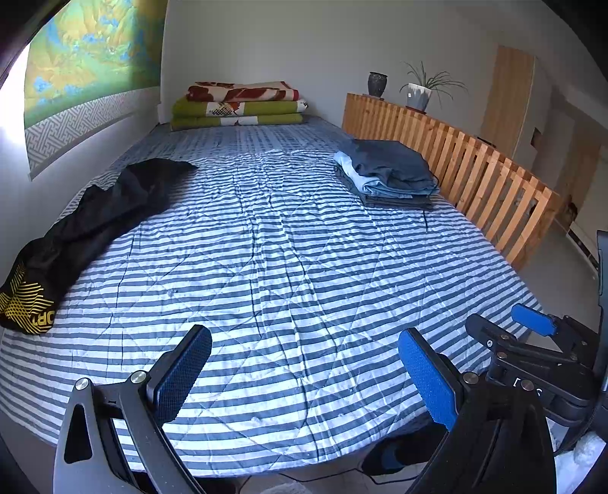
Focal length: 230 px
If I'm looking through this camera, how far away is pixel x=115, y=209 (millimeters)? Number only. 382
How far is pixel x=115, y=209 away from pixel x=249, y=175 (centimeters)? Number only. 41
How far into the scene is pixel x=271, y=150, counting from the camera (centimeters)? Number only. 85
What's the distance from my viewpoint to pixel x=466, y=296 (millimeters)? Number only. 398
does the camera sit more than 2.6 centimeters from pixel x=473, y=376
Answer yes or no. yes
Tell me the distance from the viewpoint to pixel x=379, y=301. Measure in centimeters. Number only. 37
